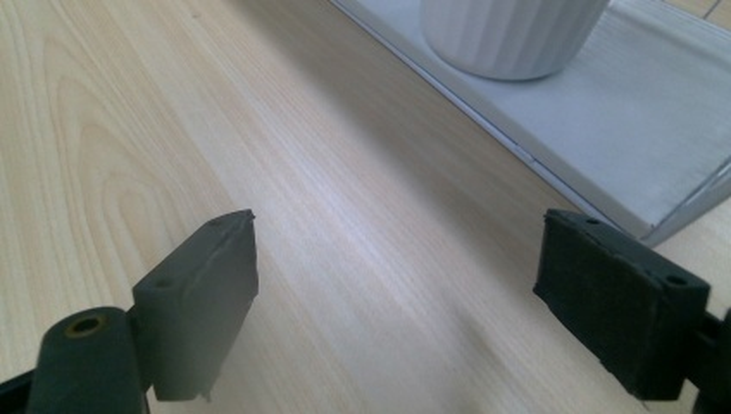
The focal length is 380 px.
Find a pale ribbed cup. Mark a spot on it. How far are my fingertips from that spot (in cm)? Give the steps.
Where the fingertips would meet: at (394, 228), depth ≈ 11.2 cm
Pale ribbed cup: at (507, 28), depth ≈ 15.1 cm
Ahead = object depth − fingertip depth = 15.1 − 11.2 = 3.9 cm
Right of the fingertips ≈ 4.9 cm
Down from the fingertips ≈ -7.9 cm
Total distance = √(ahead² + right² + down²) = √(3.9² + 4.9² + (-7.9)²) = 10.1 cm
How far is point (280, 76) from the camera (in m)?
0.20
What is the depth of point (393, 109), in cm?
18.8
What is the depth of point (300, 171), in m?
0.17
